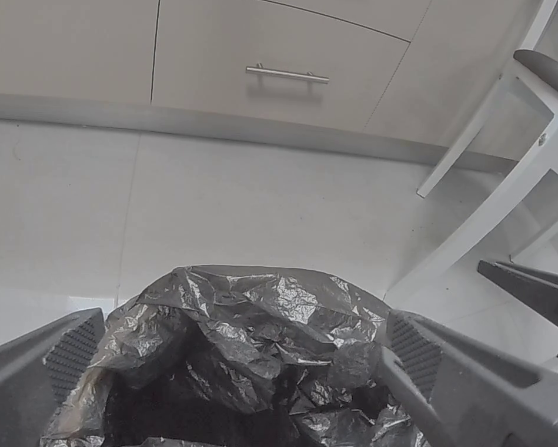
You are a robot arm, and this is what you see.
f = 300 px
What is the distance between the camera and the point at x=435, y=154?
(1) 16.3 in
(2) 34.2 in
(2) 34.2 in
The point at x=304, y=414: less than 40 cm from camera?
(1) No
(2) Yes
(2) Yes
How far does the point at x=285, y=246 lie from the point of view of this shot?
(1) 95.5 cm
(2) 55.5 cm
(2) 55.5 cm
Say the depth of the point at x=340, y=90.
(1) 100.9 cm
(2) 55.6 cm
(2) 55.6 cm
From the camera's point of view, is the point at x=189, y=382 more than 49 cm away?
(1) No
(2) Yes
(1) No
